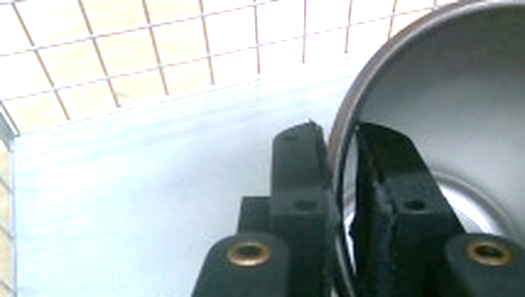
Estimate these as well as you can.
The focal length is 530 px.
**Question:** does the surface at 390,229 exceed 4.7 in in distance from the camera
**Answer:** No.

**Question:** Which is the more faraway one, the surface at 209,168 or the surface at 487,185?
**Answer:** surface at 209,168

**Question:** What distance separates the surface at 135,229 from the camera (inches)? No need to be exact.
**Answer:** 9

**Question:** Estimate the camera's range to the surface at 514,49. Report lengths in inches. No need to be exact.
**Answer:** 6

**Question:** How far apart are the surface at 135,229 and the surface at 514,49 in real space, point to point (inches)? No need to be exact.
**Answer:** 6

